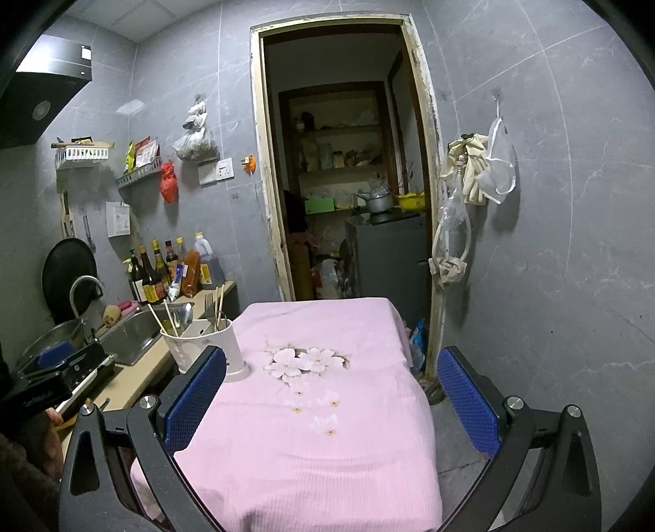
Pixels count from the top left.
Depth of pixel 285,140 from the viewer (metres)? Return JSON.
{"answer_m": 1.998}

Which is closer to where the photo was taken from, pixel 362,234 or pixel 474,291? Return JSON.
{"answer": "pixel 474,291"}

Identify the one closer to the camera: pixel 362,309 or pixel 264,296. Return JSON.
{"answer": "pixel 362,309"}

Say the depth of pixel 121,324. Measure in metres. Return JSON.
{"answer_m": 0.780}

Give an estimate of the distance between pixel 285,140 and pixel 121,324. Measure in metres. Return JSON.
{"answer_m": 1.934}

